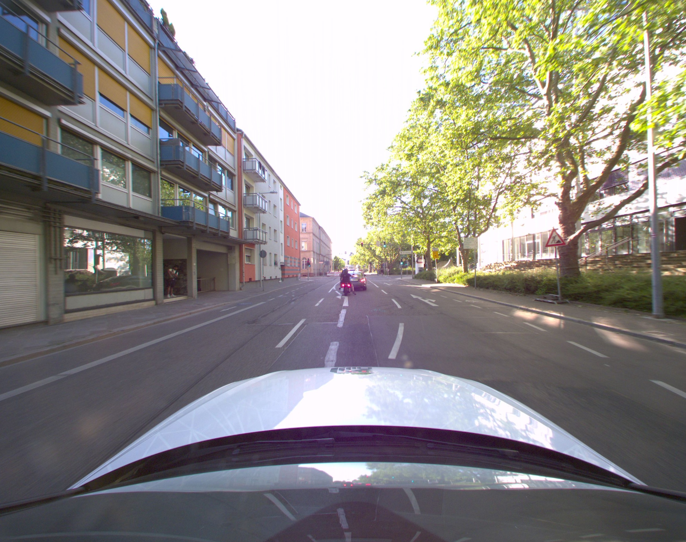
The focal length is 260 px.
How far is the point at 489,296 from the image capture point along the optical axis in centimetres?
1372

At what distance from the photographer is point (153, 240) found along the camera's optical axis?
37.7 ft

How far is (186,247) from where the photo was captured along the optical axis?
14.1 meters

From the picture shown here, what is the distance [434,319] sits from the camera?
7698 millimetres

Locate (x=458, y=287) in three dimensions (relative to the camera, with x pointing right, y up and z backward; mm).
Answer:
(8505, -1324, -19757)

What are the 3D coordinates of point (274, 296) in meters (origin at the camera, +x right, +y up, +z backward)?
(-4.70, -1.71, -16.40)

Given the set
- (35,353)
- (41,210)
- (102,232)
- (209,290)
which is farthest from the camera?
(209,290)

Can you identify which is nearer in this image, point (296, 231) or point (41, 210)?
point (41, 210)

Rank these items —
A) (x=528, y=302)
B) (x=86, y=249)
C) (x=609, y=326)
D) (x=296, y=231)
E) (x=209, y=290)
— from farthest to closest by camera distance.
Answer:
1. (x=296, y=231)
2. (x=209, y=290)
3. (x=86, y=249)
4. (x=528, y=302)
5. (x=609, y=326)

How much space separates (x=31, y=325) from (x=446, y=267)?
28100mm

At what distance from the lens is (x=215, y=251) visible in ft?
58.0

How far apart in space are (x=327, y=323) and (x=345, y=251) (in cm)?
5572

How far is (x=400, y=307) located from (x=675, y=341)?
6.81 m

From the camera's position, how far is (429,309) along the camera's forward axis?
9.73 metres

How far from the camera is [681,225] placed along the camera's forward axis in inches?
680

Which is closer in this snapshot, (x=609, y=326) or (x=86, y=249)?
(x=609, y=326)

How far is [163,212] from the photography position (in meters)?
11.7

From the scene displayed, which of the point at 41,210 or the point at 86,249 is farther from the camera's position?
the point at 86,249

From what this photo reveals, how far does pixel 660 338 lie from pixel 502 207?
31.8ft

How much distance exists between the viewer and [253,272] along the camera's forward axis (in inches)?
878

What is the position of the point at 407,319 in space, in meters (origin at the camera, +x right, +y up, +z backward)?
(1.81, -1.48, -7.74)

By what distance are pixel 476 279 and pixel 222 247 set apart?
1841 centimetres

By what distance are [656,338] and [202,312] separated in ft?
44.7
